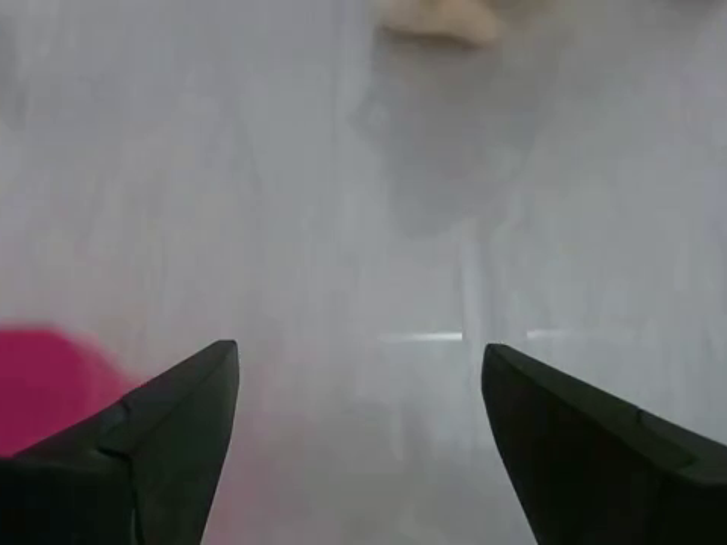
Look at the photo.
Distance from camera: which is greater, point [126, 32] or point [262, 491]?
point [126, 32]

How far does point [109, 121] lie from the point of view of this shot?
about 228 mm

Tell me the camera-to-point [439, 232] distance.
about 212 mm

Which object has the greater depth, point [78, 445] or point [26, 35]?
point [26, 35]

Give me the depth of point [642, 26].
about 250 mm

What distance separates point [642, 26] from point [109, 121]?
about 262 mm

